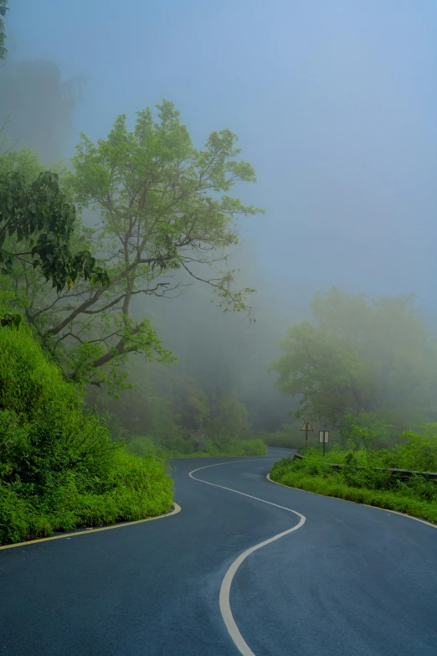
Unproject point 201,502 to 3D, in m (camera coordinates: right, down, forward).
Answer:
(-0.56, 5.68, 18.48)

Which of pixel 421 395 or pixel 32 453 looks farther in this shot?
pixel 421 395

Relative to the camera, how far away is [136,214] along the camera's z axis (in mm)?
24859

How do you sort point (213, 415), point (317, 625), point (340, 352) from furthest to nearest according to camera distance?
point (213, 415) > point (340, 352) > point (317, 625)

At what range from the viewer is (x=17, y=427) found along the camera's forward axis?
11.8 meters

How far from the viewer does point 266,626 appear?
5.39 meters

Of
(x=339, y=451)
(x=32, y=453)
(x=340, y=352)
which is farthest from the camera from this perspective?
(x=340, y=352)

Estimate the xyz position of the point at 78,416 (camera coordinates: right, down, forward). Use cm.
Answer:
(-376, 238, 1518)

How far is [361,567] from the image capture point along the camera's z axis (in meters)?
8.41

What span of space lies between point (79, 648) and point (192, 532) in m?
7.00

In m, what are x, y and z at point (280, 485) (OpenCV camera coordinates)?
(3.10, 7.83, 28.19)

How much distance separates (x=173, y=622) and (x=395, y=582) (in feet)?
11.5

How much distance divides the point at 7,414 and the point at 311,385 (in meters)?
46.1

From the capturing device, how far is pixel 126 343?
24141mm

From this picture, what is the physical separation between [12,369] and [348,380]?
43120 millimetres

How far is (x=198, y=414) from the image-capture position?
209ft

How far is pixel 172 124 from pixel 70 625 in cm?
2469

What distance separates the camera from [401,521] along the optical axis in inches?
572

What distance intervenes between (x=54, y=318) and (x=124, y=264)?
7.85 m

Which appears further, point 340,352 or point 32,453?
point 340,352

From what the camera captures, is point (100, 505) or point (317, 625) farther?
point (100, 505)

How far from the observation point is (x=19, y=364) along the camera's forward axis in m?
14.9

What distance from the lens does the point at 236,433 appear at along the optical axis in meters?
68.3
